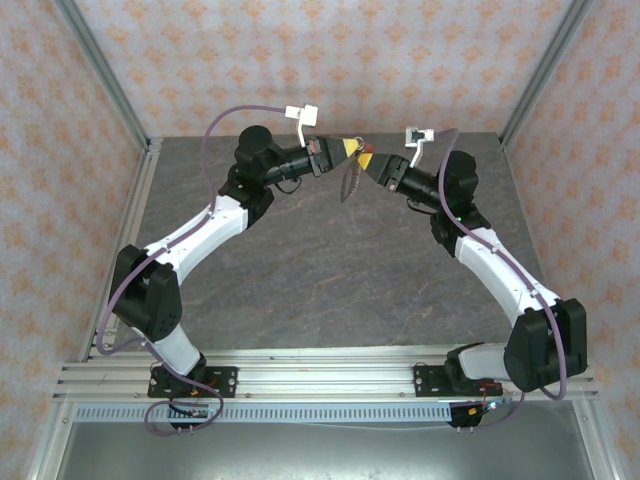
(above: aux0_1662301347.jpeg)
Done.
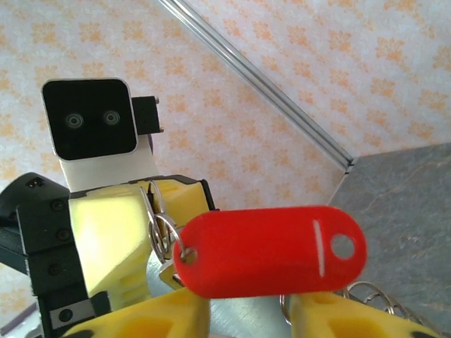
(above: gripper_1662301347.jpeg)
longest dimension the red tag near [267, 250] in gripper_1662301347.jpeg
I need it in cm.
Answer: 4.6 cm or so.
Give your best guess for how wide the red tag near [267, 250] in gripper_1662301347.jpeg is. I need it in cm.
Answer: It measures about 2.1 cm.
